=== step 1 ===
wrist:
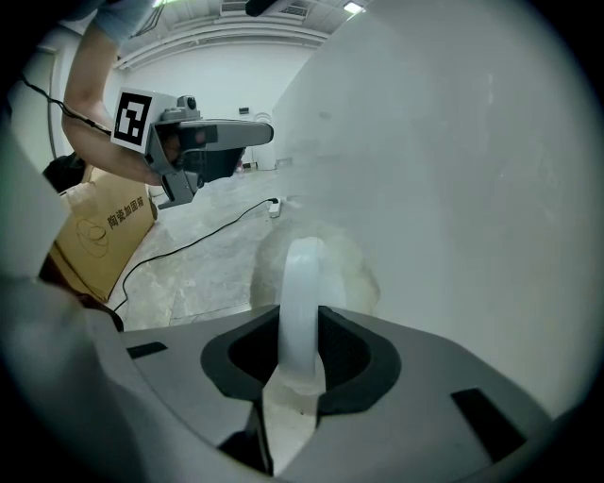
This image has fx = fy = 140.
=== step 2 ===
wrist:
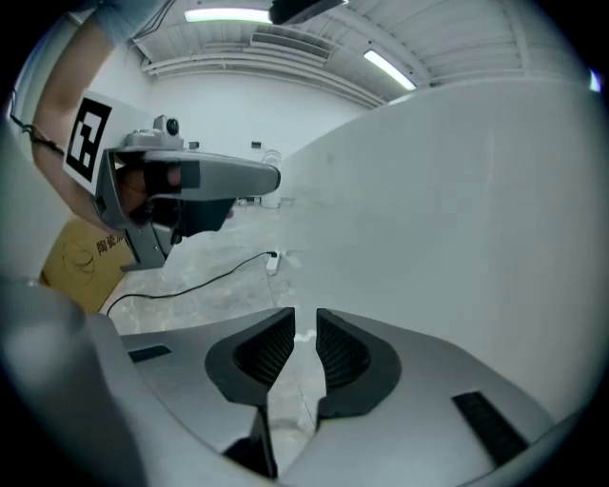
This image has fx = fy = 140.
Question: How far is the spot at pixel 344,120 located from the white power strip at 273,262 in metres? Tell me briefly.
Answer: Approximately 3.521 meters.

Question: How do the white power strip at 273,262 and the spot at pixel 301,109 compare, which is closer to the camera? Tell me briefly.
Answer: Looks like the white power strip at 273,262.

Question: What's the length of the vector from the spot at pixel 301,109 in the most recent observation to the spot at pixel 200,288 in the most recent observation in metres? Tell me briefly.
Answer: Estimated: 3.379 meters.

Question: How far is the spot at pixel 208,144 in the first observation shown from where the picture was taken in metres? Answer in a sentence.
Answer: The depth is 0.127 meters.

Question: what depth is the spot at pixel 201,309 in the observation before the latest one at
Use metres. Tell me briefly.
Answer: About 0.326 meters from the camera.

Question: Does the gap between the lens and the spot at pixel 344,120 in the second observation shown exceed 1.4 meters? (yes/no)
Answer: Yes

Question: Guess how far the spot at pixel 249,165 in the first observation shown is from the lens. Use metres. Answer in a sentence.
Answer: The spot at pixel 249,165 in the first observation shown sits about 2.619 meters away.

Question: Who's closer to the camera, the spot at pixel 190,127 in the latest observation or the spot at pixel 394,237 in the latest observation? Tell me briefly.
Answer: Closer: the spot at pixel 394,237 in the latest observation

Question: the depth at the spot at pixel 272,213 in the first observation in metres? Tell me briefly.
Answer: About 0.768 meters.

